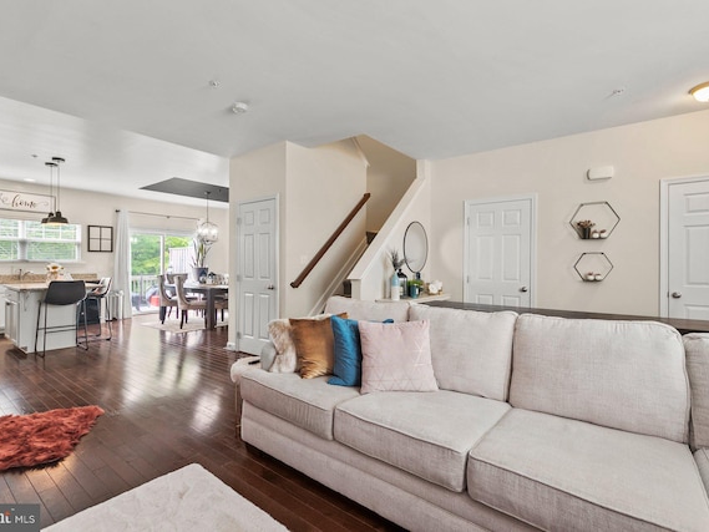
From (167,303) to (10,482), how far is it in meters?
5.25

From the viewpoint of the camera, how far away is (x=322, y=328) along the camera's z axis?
244 centimetres

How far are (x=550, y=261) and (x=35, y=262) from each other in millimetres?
8842

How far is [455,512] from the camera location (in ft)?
4.90

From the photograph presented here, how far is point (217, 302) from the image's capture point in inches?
266

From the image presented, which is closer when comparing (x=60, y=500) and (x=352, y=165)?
(x=60, y=500)

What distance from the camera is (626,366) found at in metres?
1.68

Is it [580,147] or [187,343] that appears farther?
[187,343]

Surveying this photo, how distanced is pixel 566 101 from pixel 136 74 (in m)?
3.74

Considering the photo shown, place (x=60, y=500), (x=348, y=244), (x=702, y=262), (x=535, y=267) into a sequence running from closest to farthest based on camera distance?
(x=60, y=500)
(x=702, y=262)
(x=535, y=267)
(x=348, y=244)

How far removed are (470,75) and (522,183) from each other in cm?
213

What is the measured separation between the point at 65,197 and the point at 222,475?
7576 millimetres

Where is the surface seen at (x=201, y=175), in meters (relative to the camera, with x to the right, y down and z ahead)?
(-2.69, -1.60, 6.34)

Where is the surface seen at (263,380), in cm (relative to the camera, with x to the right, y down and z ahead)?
(-57, 72, 227)

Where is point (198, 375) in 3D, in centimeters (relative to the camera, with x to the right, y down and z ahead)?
(-168, 118, 389)

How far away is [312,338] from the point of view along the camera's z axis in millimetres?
2383

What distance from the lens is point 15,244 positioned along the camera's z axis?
6700mm

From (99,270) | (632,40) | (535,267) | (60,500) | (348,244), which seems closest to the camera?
(60,500)

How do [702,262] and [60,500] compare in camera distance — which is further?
[702,262]

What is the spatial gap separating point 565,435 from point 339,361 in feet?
3.96

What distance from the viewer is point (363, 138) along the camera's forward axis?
6407 millimetres

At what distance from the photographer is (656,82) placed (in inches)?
118

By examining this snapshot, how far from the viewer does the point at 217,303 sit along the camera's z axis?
6768mm
